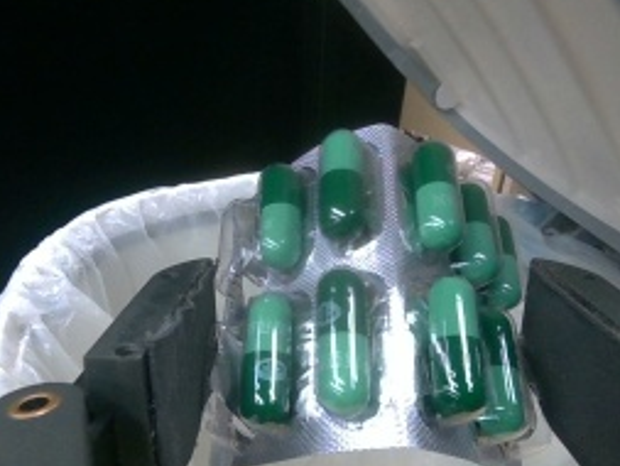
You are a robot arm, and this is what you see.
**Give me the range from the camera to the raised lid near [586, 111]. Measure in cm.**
14.3cm

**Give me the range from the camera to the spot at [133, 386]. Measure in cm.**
6.7cm

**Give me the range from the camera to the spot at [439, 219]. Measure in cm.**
9.2cm

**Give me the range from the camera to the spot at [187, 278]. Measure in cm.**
9.0cm

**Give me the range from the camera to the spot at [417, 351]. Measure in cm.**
8.4cm

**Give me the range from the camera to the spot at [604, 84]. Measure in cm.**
12.5cm

